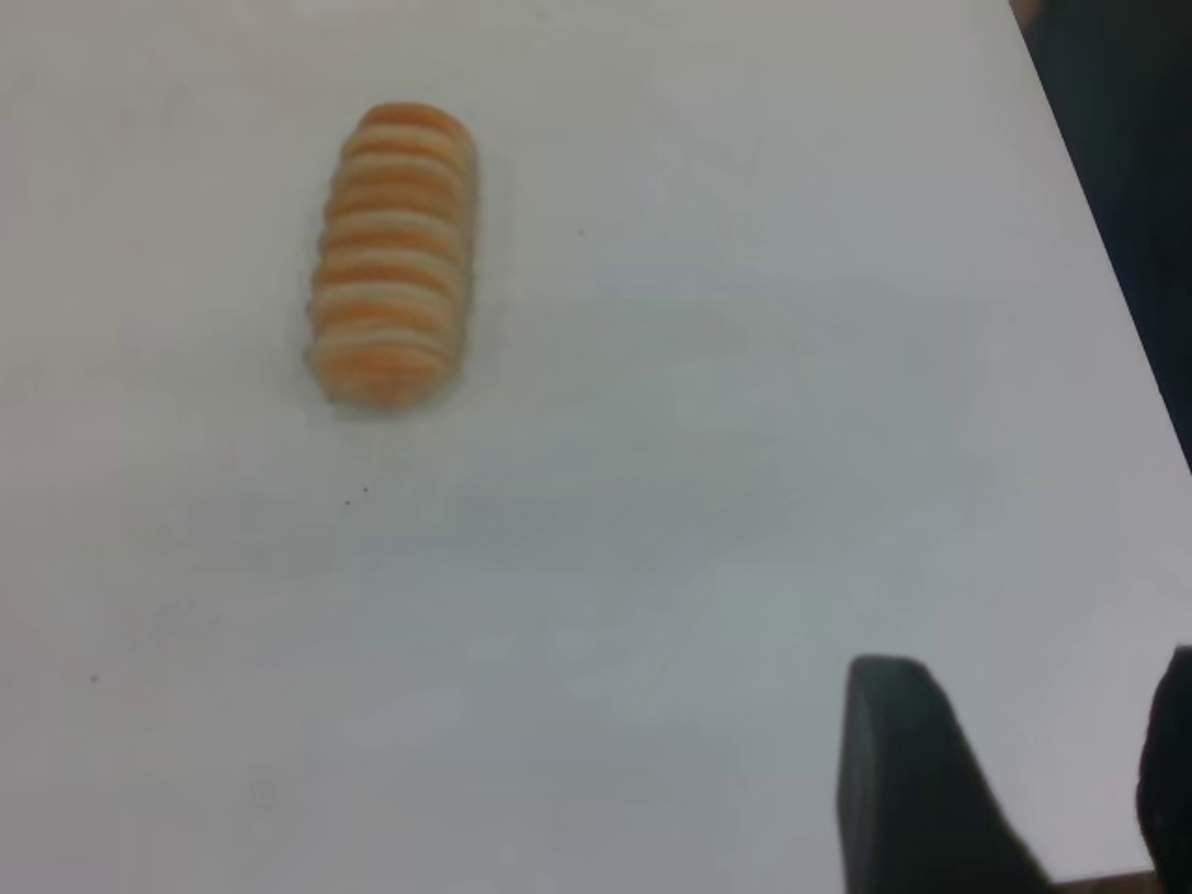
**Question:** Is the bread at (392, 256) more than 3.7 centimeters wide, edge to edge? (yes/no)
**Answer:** yes

